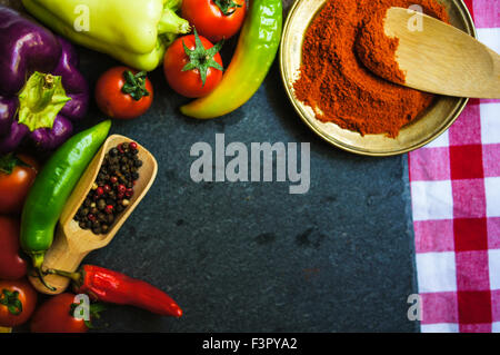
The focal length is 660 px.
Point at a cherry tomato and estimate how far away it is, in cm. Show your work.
Position in the image: (197, 65)
Edge pixels: (189, 35), (197, 97)
Span in pixels = √((197 − 189)² + (97 − 35)²) = 63 px
Physical span ≈ 3.7 cm
Depth = focal length × physical span ÷ span in pixels = 660 × 3.7 ÷ 63 = 38.8 cm
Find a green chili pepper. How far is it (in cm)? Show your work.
Position in the image: (56, 191)
Edge pixels: (27, 252), (107, 120)
Span in pixels = √((107 − 27)² + (252 − 120)²) = 154 px
Physical span ≈ 9.1 cm
Depth = focal length × physical span ÷ span in pixels = 660 × 9.1 ÷ 154 = 39.0 cm
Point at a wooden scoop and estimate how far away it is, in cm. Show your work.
Position in the image: (86, 238)
Edge pixels: (39, 291), (140, 146)
Span in pixels = √((140 − 39)² + (291 − 146)²) = 177 px
Physical span ≈ 10.8 cm
Depth = focal length × physical span ÷ span in pixels = 660 × 10.8 ÷ 177 = 40.3 cm
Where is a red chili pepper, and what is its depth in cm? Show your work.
Position in the image: (120, 289)
Edge pixels: (47, 270), (181, 309)
Span in pixels = √((181 − 47)² + (309 − 270)²) = 140 px
Physical span ≈ 8.7 cm
Depth = focal length × physical span ÷ span in pixels = 660 × 8.7 ÷ 140 = 41.0 cm
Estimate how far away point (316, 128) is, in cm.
41.4
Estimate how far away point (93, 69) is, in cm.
41.6
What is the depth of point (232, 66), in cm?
41.2
